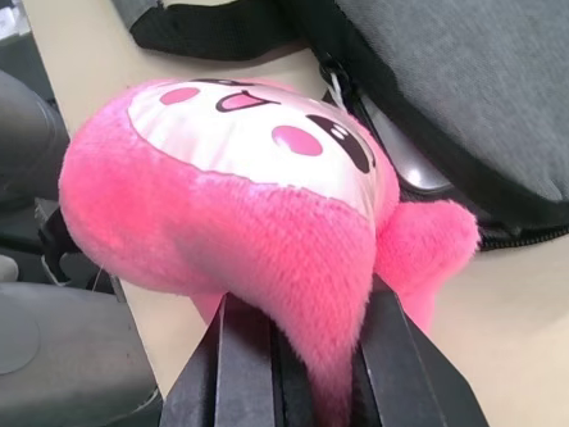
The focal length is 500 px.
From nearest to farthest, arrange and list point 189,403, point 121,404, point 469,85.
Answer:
point 189,403
point 469,85
point 121,404

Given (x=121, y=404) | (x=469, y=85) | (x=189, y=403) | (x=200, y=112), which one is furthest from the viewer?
(x=121, y=404)

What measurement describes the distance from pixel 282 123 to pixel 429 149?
0.085 m

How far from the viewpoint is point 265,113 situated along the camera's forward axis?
0.085 meters

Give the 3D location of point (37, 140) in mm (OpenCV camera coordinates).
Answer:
(-233, -69, 466)

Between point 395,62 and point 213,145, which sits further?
point 395,62

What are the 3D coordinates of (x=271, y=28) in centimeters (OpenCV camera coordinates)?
(-0.6, -7.3, 20.5)

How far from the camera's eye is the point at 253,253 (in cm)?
6.5

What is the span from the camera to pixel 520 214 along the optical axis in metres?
0.146

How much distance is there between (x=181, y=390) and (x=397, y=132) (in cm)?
12.8

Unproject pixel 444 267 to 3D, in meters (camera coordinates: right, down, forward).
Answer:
(0.030, 0.010, 0.098)

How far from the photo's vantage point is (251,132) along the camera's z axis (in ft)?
0.257

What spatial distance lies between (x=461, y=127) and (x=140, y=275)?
3.96 inches

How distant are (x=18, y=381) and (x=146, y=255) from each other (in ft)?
0.883

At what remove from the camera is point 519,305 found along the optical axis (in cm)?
16.7

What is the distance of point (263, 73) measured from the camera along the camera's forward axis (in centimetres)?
20.2

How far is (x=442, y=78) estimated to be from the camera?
0.146 m

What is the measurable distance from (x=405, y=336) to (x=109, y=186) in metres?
0.050

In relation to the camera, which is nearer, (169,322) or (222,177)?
(222,177)

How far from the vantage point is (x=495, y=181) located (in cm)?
14.3

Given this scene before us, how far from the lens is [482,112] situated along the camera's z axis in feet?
0.467

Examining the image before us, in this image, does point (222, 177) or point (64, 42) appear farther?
point (64, 42)

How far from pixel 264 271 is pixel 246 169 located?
0.015 metres
